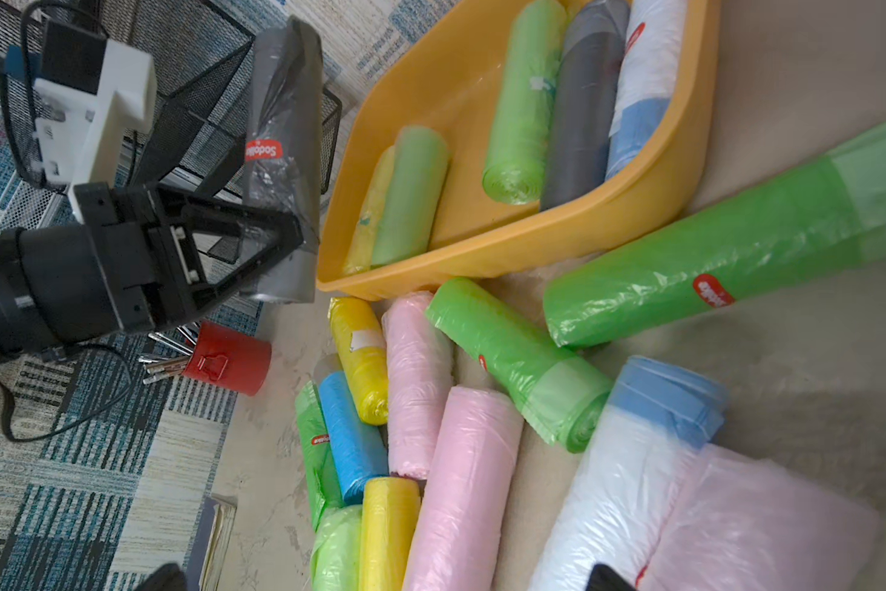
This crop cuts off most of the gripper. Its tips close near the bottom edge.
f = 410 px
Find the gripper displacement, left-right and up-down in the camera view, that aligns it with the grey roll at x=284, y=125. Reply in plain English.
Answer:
Move 6.2 centimetres to the left and 9.3 centimetres up.
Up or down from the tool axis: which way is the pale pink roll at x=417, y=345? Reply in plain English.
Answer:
In the gripper's own frame, pointing straight at the pale pink roll at x=417, y=345 requires the gripper to move down.
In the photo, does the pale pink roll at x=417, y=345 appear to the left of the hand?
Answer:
No
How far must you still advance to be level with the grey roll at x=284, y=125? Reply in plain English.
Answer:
21.5 centimetres forward.
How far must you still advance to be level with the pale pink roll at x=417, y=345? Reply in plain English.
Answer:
About 23.0 centimetres, forward only.
